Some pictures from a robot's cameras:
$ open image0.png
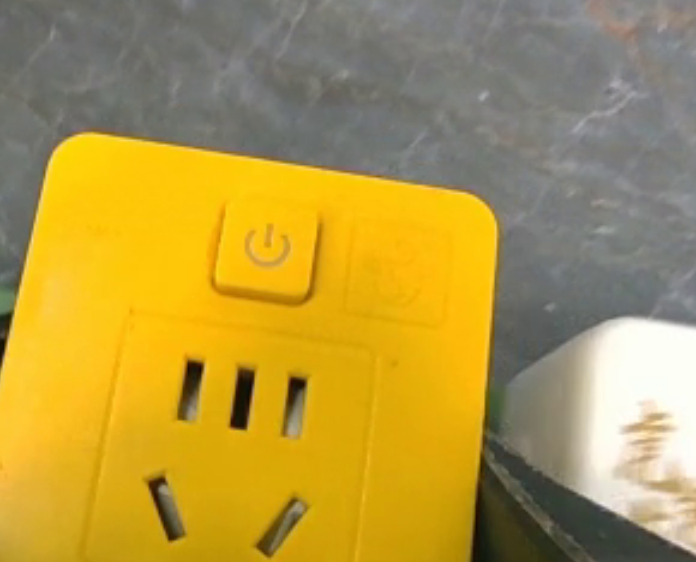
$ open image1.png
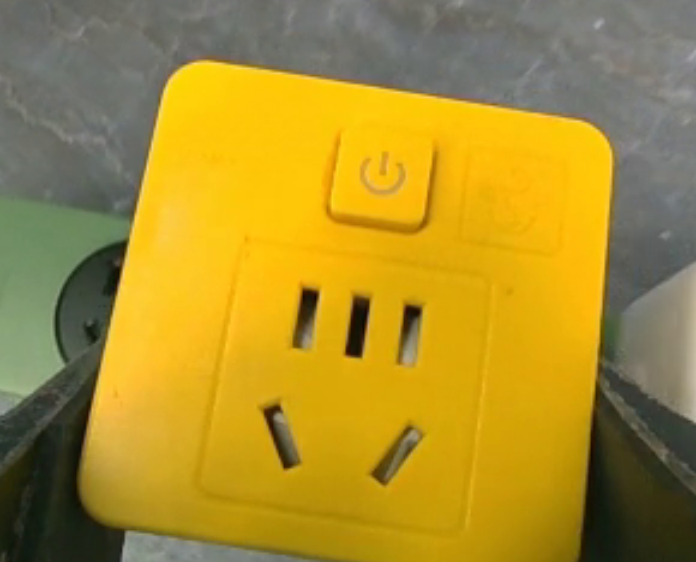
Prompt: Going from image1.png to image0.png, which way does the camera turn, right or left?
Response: right

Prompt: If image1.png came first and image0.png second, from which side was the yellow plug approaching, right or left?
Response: right

